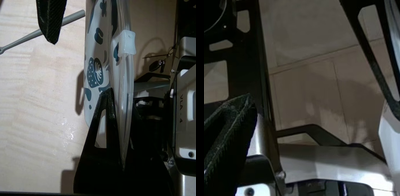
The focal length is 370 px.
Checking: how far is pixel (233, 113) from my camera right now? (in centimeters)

It's roughly 10.3 cm from the lens.

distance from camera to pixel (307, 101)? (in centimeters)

Looks like 120.7 cm.

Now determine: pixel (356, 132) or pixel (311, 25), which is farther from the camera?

Farther: pixel (311, 25)

